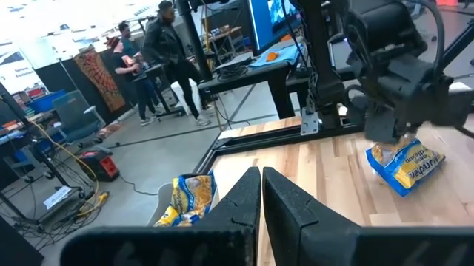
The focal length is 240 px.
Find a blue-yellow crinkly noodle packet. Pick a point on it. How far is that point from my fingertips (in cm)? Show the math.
Where the fingertips would meet: at (261, 177), depth: about 11.0 cm
Blue-yellow crinkly noodle packet: at (406, 164), depth: about 41.1 cm
Ahead = object depth - fingertip depth = 41.1 - 11.0 = 30.1 cm
Right of the fingertips: about 28.0 cm
Down from the fingertips: about 3.1 cm
Total distance = sqrt(ahead^2 + right^2 + down^2) = sqrt(30.1^2 + 28.0^2 + 3.1^2) = 41.2 cm
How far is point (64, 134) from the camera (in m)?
3.491
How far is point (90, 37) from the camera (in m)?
4.472
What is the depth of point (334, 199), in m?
0.466
